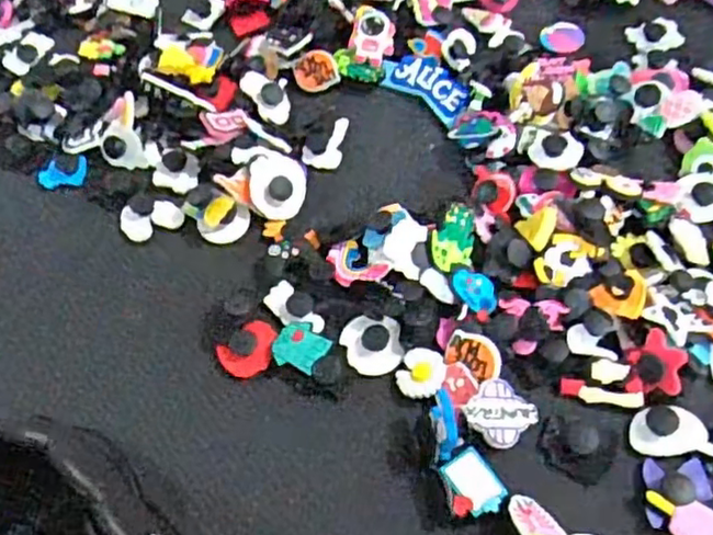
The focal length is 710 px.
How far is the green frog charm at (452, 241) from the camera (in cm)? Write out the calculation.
Endpoints: (451, 203), (451, 271)
Physical span ≈ 2.9 cm
Span in the image = 271 − 203 = 68 px
Depth = focal length × physical span / span in the image = 710 × 2.9 / 68 = 30.3 cm
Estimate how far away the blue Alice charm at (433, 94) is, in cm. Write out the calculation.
Endpoints: (385, 61), (463, 111)
Physical span ≈ 4.9 cm
Span in the image = √((463 − 385)² + (111 − 61)²) = 93 px
Depth = focal length × physical span / span in the image = 710 × 4.9 / 93 = 37.4 cm
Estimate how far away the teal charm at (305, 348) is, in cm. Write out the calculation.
Endpoints: (309, 323), (277, 365)
Physical span ≈ 2.2 cm
Span in the image = √((309 − 277)² + (365 − 323)²) = 53 px
Depth = focal length × physical span / span in the image = 710 × 2.2 / 53 = 29.5 cm
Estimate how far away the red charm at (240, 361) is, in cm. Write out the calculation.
Endpoints: (223, 370), (276, 331)
Physical span ≈ 2.8 cm
Span in the image = √((276 − 223)² + (370 − 331)²) = 66 px
Depth = focal length × physical span / span in the image = 710 × 2.8 / 66 = 30.1 cm
